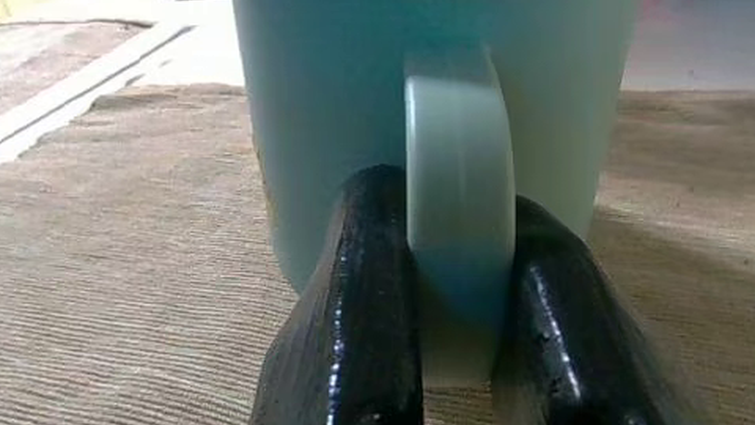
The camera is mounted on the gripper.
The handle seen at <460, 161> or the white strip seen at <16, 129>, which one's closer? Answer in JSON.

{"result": "handle"}

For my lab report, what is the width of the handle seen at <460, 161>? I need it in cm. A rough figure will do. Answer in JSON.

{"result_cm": 1}

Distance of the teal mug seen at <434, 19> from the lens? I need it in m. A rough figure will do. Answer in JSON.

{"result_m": 0.09}

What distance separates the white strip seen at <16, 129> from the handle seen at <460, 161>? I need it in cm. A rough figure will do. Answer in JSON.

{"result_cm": 27}

